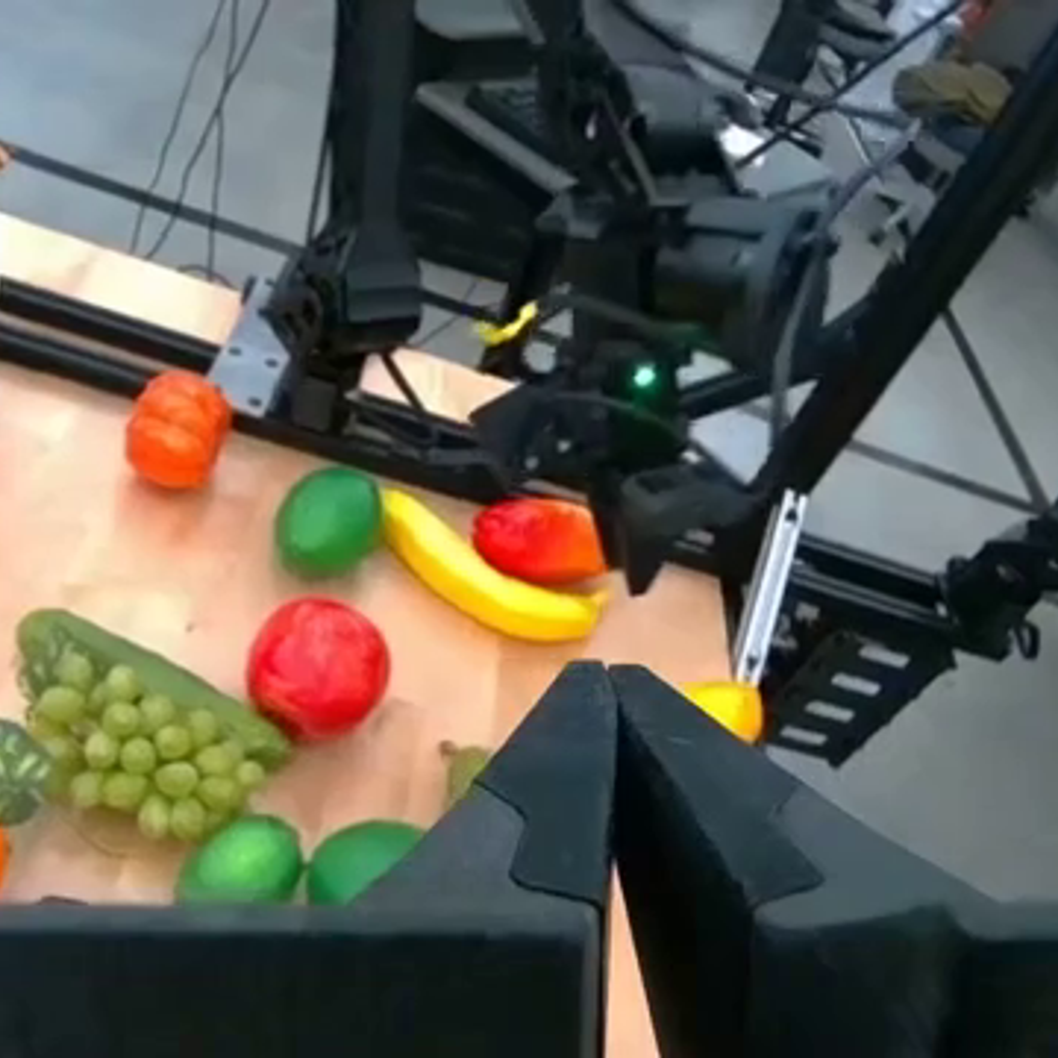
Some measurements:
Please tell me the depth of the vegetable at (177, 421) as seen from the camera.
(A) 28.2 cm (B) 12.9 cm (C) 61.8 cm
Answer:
(C)
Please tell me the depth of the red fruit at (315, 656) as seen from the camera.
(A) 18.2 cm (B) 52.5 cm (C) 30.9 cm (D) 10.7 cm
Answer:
(B)
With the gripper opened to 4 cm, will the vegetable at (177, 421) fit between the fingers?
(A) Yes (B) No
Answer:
(B)
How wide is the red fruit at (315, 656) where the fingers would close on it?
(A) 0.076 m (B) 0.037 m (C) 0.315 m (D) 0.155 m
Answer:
(A)
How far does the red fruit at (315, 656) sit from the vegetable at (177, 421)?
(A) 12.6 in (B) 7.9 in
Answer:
(B)
